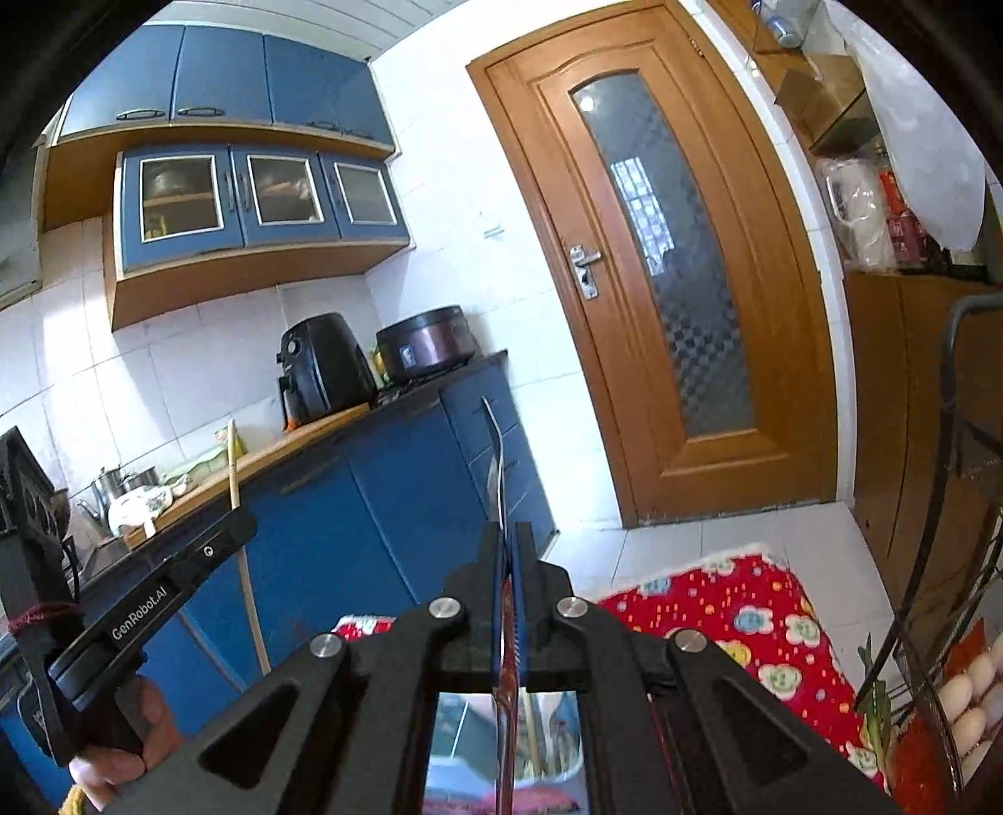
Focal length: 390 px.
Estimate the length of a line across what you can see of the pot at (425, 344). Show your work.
Real size ≈ 31.4 cm
Opposite edges: (383, 365), (468, 326)
Size in pixels = √((468 − 383)² + (365 − 326)²) = 94 px
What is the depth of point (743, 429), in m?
1.121
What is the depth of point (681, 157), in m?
0.868
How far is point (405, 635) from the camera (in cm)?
7.0
